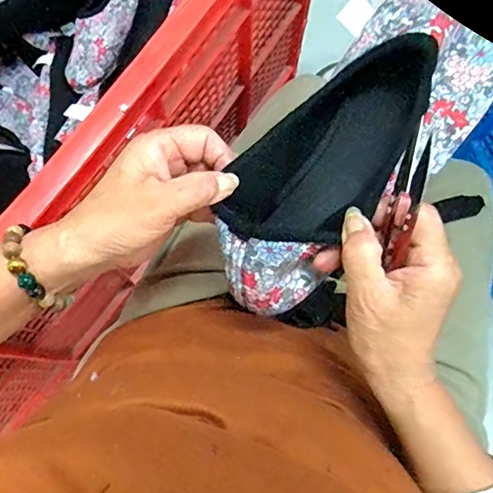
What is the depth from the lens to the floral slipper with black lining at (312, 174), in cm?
30.6
